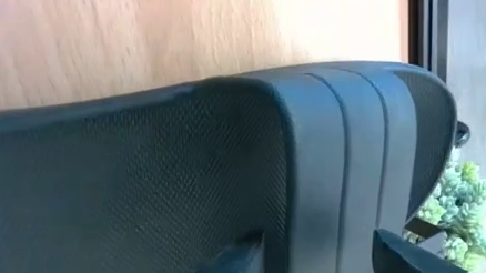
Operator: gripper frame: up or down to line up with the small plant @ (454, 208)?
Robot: down
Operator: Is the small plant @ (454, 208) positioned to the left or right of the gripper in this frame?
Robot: right
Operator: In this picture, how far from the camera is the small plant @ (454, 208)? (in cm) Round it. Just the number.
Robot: 30
